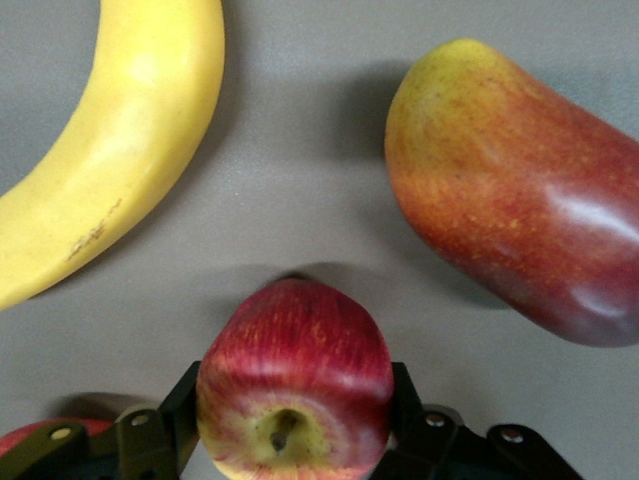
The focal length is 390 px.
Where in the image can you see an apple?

[294, 395]

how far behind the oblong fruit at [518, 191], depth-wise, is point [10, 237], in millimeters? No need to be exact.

28mm.

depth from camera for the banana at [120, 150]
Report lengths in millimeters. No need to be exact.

124mm.

